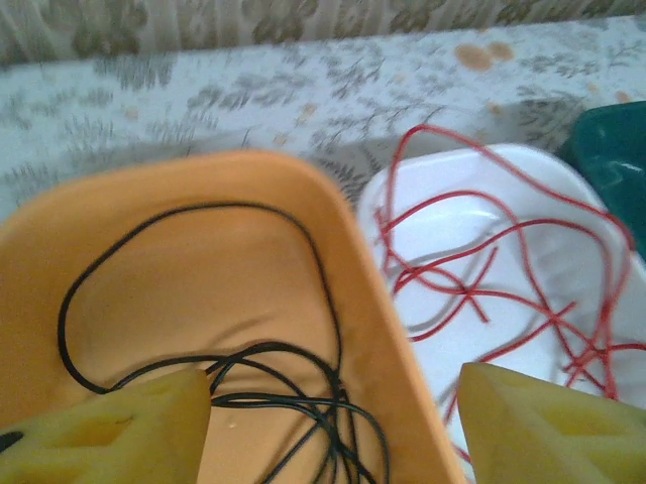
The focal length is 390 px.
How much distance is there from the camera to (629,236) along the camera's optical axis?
0.232 metres

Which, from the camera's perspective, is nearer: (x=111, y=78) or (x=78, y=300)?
(x=78, y=300)

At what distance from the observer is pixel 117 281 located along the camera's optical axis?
0.726ft

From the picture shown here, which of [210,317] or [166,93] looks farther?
[166,93]

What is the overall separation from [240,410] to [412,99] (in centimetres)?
28.4

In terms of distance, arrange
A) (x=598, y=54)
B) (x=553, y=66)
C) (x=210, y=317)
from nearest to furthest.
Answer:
1. (x=210, y=317)
2. (x=553, y=66)
3. (x=598, y=54)

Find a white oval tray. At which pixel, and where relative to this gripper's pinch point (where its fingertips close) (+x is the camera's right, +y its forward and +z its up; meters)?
(444, 216), offset (0.085, 0.196, 0.054)

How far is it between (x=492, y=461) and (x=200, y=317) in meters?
0.180

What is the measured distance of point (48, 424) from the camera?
6.8cm

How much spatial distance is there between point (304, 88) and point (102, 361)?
0.810 ft

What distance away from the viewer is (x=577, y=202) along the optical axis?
0.243 m

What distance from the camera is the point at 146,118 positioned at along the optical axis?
28.1 centimetres

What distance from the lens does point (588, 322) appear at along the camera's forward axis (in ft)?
0.842

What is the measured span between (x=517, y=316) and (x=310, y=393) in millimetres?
153

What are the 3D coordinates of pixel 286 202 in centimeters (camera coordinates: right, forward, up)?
(-2.3, 22.0, 2.3)

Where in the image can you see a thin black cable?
(217,205)

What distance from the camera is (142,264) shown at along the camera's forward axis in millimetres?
227

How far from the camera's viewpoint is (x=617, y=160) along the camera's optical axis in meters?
0.352

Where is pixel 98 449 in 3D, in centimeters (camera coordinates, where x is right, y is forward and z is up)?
(-3.6, 6.1, -3.2)

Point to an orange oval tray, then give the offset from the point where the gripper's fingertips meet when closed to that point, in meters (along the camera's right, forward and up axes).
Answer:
(368, 304), offset (0.019, 0.096, 0.005)
